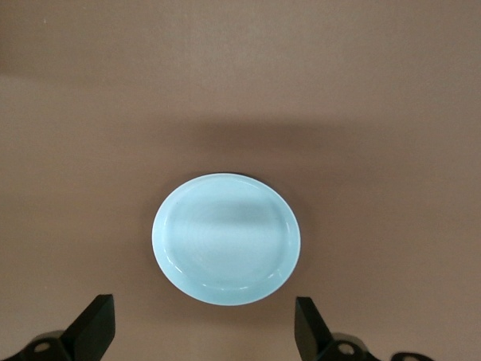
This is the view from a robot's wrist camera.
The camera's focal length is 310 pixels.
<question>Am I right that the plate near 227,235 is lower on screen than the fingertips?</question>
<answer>no</answer>
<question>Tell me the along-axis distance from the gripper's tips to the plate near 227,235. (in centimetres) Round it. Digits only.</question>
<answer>23</answer>
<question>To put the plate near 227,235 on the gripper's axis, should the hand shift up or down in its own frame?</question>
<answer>down</answer>
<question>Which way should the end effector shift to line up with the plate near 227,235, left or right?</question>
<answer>right</answer>
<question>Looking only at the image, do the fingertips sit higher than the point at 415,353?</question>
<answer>yes</answer>
